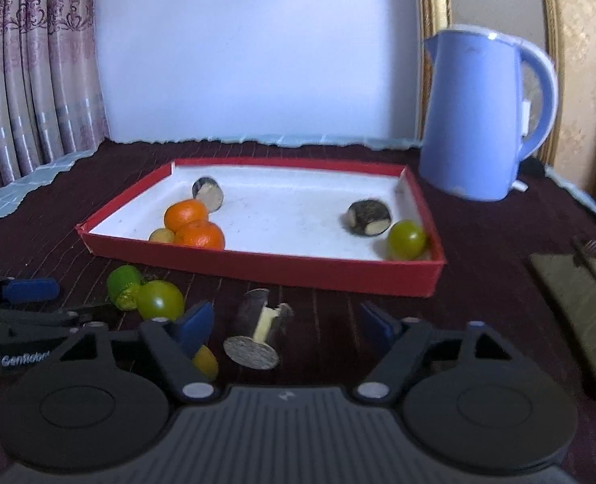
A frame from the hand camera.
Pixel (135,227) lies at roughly 29.9 centimetres from the camera.
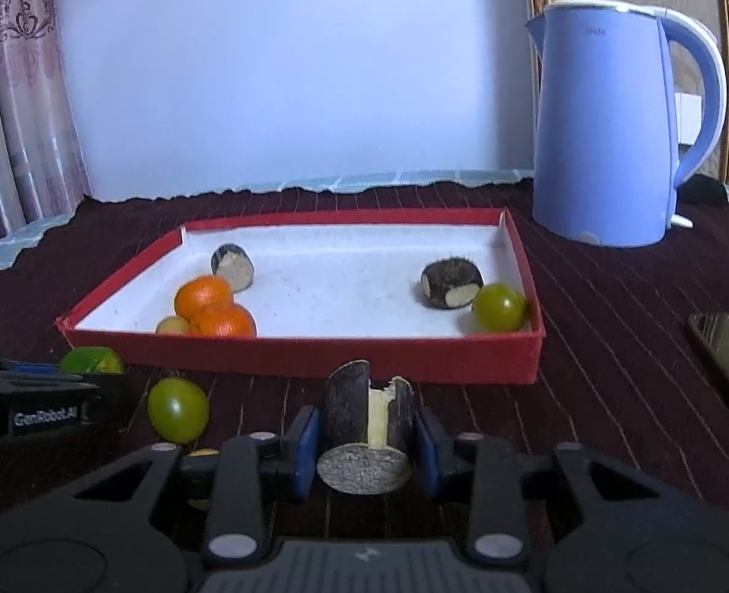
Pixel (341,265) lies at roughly 38.0 centimetres from the camera.
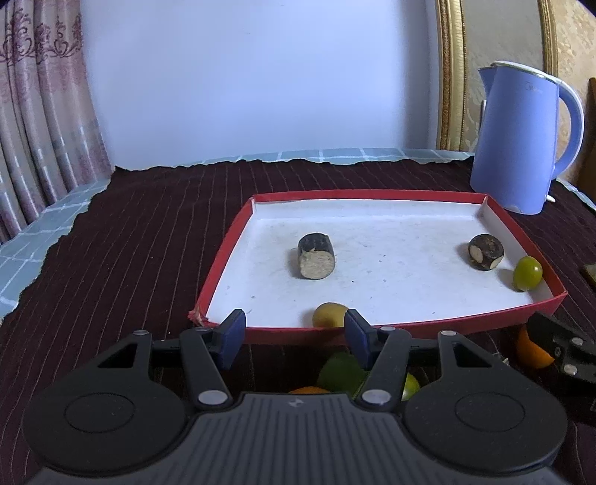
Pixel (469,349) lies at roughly 7.5 centimetres from the camera.
